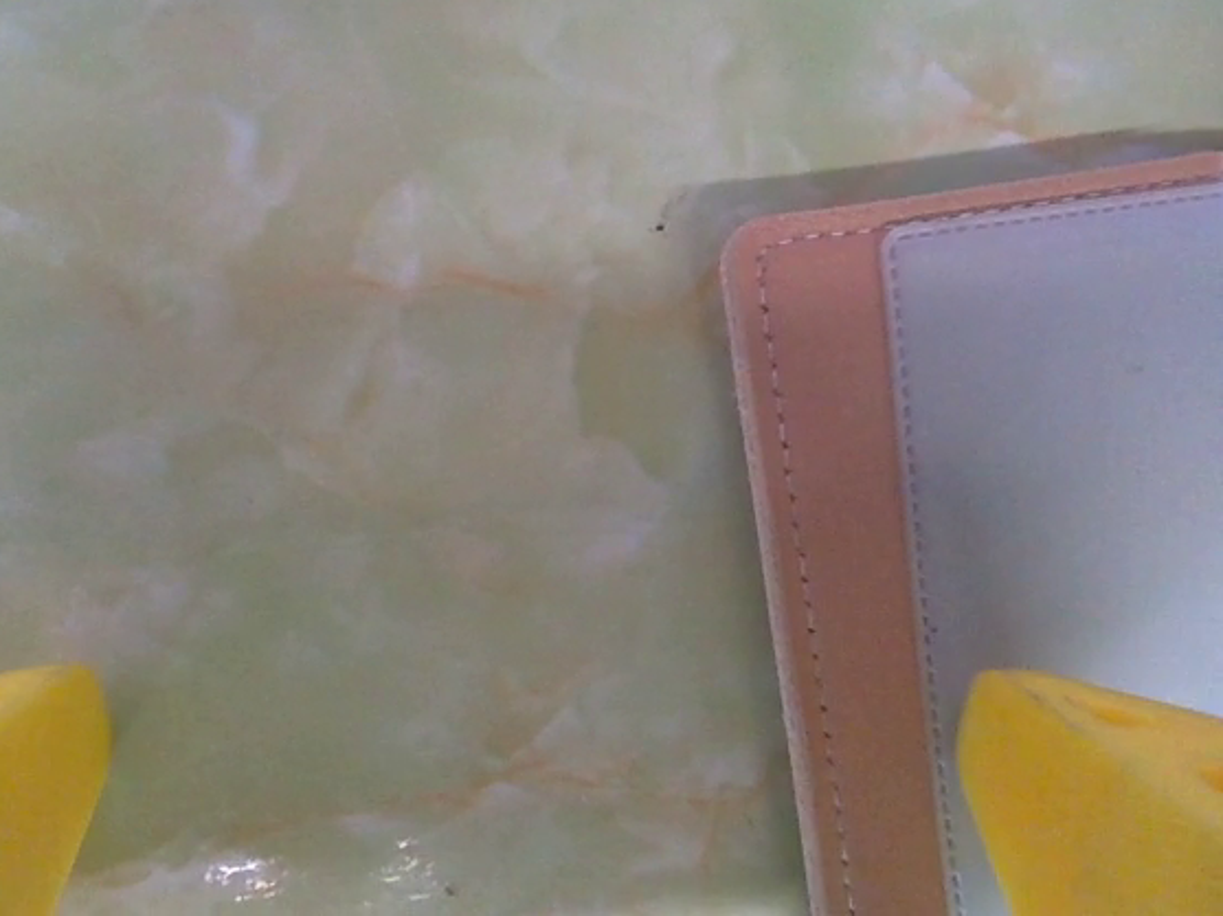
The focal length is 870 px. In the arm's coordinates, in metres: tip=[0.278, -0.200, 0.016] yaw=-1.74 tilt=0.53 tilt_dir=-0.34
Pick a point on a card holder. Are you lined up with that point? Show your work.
Card holder: at (962, 365)
Going straight down, the gripper lands at: (527, 648)
Offset right in the picture ≈ 0.046 m
Offset up in the picture ≈ 0.032 m
Picture right, in the arm's axes = (cos(yaw), sin(yaw)) = (cos(-1.74), sin(-1.74)) = (-0.168, -0.986)
Picture up, in the arm's axes = (-sin(yaw), cos(yaw)) = (0.986, -0.168)
Move = offset right × picture right + offset up × picture up = 0.046 × (-0.168, -0.986) + 0.032 × (0.986, -0.168) = (0.024, -0.051) m
Target = tip + move = (0.278, -0.200) + (0.024, -0.051) = (0.302, -0.251) m
Distance to move = √(0.024² + (-0.051)²) = 0.056 m
Lined up (within 0.02 m)? 0.056 ≥ 0.02, so no
